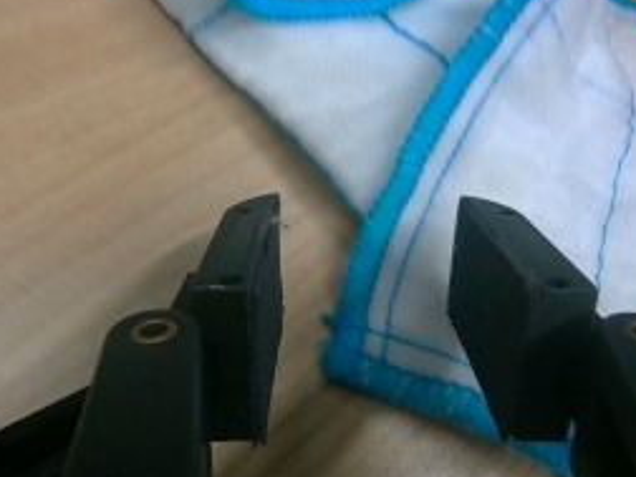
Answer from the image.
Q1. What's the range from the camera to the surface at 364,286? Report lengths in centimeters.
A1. Approximately 11.6 cm

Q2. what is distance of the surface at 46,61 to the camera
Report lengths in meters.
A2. Approximately 0.130 m

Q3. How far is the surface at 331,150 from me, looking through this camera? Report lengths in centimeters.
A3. Approximately 12.6 cm

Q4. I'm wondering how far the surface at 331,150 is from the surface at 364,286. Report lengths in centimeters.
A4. Approximately 3.3 cm

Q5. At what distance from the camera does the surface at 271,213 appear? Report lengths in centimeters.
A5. Approximately 9.3 cm

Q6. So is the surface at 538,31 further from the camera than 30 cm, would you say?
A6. No

